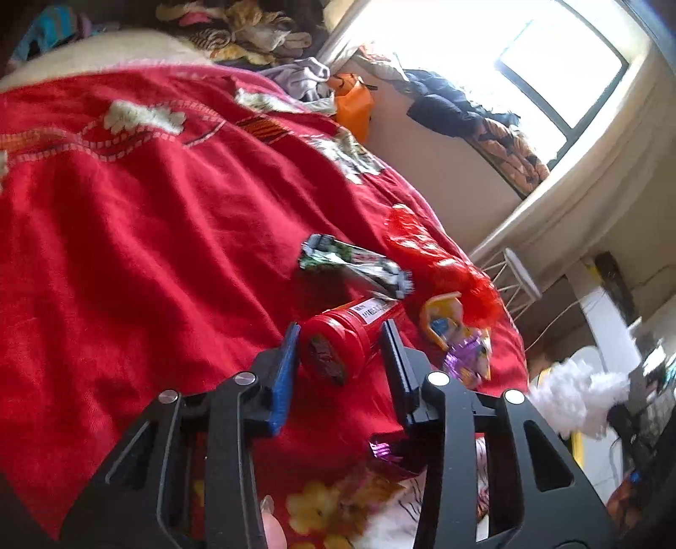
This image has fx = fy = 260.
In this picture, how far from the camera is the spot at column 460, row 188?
About 54.2 in from the camera.
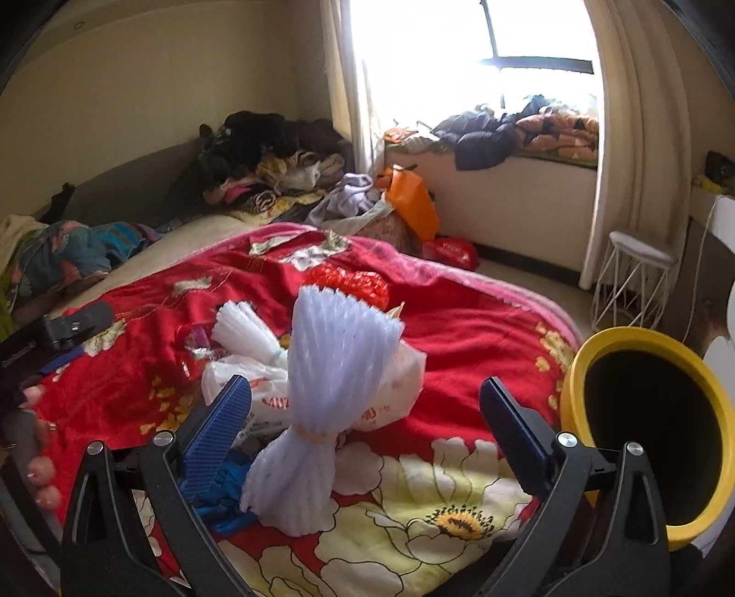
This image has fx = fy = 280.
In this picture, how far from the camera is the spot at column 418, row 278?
About 17.3 in from the camera.
